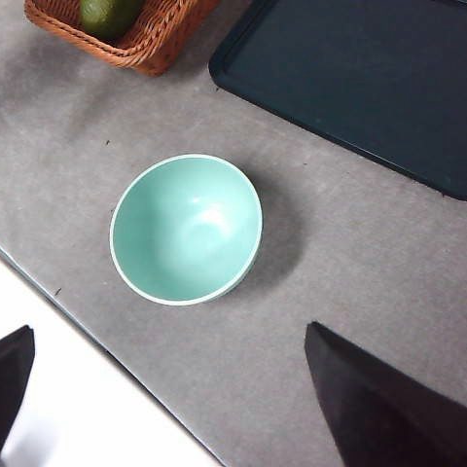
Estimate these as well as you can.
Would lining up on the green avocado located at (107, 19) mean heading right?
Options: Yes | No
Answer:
No
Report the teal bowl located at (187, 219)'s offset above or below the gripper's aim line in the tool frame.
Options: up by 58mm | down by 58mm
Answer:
down by 58mm
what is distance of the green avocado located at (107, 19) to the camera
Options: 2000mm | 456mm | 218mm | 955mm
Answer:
456mm
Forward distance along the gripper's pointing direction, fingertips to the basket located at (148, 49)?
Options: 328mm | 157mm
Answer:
328mm
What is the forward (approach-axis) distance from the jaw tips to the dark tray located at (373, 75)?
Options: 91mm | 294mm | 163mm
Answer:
294mm
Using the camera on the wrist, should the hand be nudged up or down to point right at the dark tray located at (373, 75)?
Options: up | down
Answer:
up
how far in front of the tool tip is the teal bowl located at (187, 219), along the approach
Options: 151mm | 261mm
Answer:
261mm
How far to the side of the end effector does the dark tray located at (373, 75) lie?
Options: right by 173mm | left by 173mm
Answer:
right by 173mm
